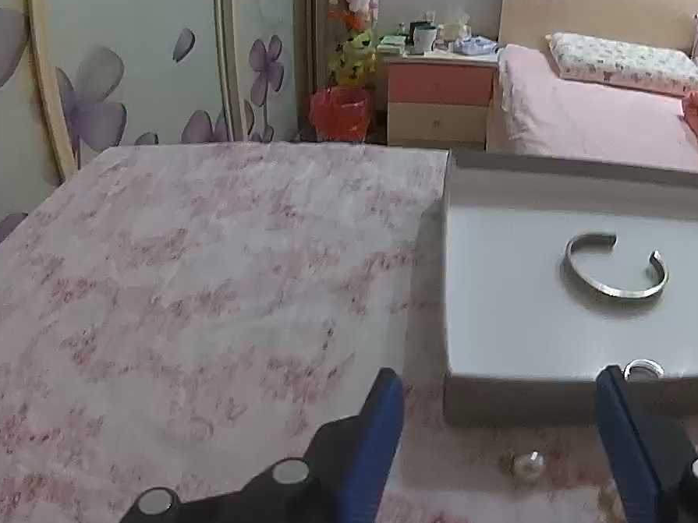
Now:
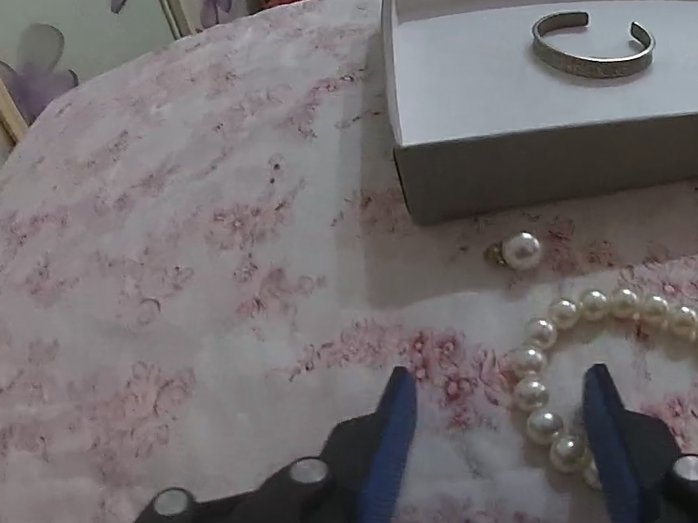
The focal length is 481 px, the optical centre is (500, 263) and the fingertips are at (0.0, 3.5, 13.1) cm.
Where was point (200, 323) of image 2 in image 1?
[250, 457]
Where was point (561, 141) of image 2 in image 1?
[576, 392]
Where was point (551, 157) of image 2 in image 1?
[565, 400]
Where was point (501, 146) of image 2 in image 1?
[528, 388]
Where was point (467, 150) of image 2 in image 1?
[501, 386]
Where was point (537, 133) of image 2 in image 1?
[558, 382]
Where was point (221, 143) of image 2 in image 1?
[279, 286]
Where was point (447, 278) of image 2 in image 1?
[466, 475]
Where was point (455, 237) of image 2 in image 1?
[477, 441]
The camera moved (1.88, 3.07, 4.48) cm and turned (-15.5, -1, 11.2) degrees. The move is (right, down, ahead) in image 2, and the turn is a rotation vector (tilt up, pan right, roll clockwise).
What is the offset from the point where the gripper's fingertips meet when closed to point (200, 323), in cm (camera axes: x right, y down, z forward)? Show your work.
Match in image 1: (250, 457)
Lens distortion: too large to triangulate
Depth by eye ≈ 14.5 cm
Right of the camera ≈ -10.6 cm
Down from the camera ≈ 2.1 cm
Offset = (right, down, depth) − fingertips = (-10.6, 2.1, 14.5) − (0.0, 3.5, 13.1) = (-10.6, -1.4, 1.4) cm
If I closed now, would that point be between the fingertips? no
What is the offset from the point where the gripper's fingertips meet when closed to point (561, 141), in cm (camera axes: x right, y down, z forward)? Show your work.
Match in image 1: (576, 392)
Lens distortion: too large to triangulate
Depth by eye ≈ 14.8 cm
Right of the camera = (x − centre x) × depth ÷ focal length = (561 − 500) × 14.8 ÷ 481 = 1.9 cm
Down from the camera = (y − centre y) × depth ÷ focal length = (141 − 263) × 14.8 ÷ 481 = -3.8 cm
Offset = (right, down, depth) − fingertips = (1.9, -3.8, 14.8) − (0.0, 3.5, 13.1) = (1.9, -7.3, 1.7) cm
If I closed now, would that point be between the fingertips? no
